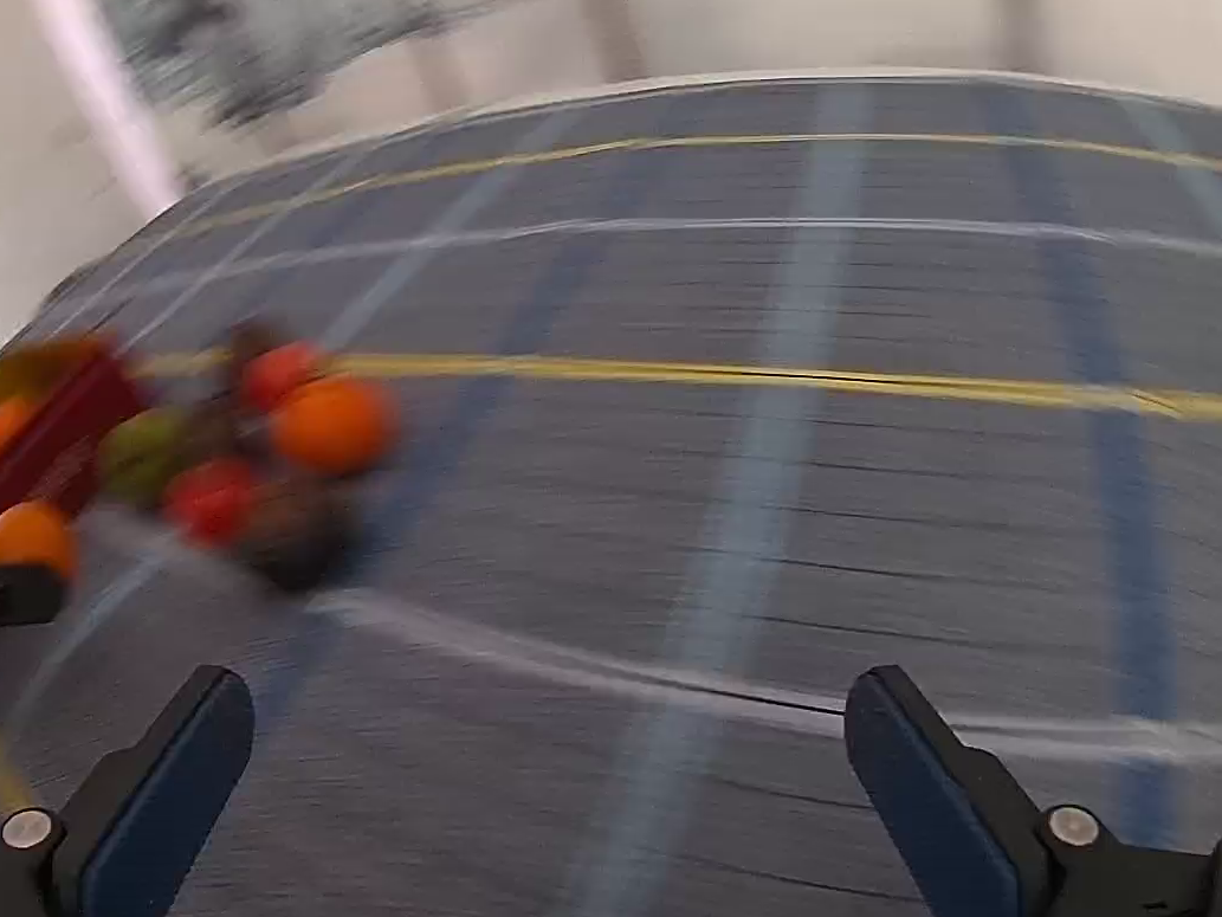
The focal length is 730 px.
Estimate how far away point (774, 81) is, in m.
0.446
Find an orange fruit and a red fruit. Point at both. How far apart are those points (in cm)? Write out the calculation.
Orange fruit: pixel (331, 425), depth ≈ 23.6 cm
Red fruit: pixel (207, 499), depth ≈ 21.9 cm
Offset in the image plane ≈ 4.6 cm
Depth offset = 23.6 - 21.9 = 1.7 cm
Distance = √(offset in the image plane² + depth offset²) = √(4.6² + 1.7²) = 4.9 cm
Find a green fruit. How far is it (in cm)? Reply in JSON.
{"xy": [141, 452], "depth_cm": 25.7}
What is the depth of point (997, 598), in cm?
14.3
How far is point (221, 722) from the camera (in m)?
0.093
